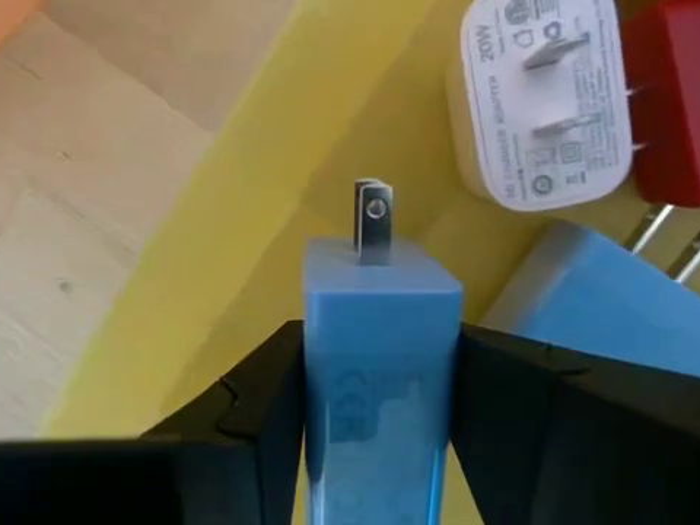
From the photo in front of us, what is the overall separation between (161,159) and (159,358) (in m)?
0.066

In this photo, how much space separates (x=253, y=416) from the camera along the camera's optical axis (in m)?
0.061

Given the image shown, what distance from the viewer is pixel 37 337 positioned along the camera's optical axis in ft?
0.530

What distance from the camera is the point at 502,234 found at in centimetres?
13.7

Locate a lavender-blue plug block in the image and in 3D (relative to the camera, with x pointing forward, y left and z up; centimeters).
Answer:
[384,336], at (8.2, -0.6, -1.3)

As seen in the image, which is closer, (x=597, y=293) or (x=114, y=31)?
(x=597, y=293)

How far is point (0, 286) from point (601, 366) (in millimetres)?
183

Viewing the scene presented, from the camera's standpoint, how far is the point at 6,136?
0.490 feet

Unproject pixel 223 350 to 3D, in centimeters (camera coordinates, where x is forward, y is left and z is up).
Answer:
(15.3, 4.1, -2.9)

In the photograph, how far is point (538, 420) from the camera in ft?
0.204

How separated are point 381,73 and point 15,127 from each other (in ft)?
0.392

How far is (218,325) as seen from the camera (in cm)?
15.2

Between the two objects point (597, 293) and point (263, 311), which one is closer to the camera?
point (597, 293)

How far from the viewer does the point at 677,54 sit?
100mm

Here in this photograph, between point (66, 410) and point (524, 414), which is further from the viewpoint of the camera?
point (66, 410)

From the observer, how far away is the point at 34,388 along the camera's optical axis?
165mm

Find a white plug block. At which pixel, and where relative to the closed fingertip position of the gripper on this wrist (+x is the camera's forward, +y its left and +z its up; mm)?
(538, 101), offset (-21, -29, 48)

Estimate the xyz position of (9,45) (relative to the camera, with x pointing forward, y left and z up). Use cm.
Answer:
(14.3, 10.8, 6.9)

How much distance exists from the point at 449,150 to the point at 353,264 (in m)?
0.057
